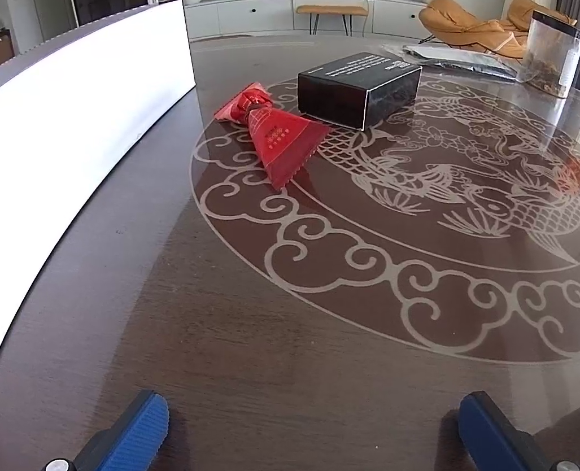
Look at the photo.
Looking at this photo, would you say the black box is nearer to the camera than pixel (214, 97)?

Yes

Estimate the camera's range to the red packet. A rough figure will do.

Roughly 0.20 m

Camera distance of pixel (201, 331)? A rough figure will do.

Roughly 0.13 m

